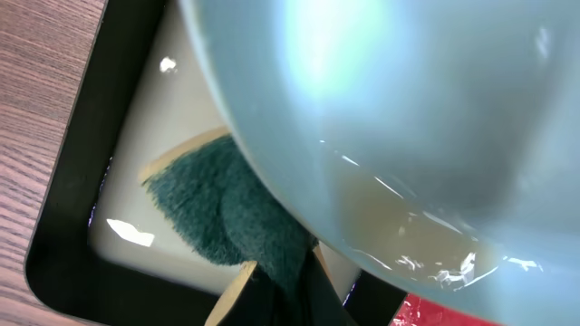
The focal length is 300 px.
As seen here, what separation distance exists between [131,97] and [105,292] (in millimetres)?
111

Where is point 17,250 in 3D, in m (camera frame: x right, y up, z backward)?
(-0.166, -0.053, -0.177)

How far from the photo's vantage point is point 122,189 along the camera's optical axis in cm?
17.3

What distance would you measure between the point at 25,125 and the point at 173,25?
0.10 meters

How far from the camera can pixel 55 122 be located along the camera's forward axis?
163mm

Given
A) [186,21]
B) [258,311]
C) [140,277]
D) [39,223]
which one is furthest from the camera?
[140,277]

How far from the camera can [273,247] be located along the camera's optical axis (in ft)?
0.25

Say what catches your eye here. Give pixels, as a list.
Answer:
- dark green sponge [227, 204]

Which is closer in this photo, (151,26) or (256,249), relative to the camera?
(256,249)

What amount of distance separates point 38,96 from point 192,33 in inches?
3.64

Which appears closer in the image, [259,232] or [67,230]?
[259,232]

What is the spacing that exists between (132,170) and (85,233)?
0.05 meters

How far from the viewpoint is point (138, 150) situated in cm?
16.9

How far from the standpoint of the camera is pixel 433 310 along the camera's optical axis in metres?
0.21

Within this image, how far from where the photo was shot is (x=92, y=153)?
0.15 m

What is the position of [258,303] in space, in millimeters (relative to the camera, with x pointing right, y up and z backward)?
(-7, -30, -64)

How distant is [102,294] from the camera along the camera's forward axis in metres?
0.16

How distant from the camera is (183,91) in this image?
164mm
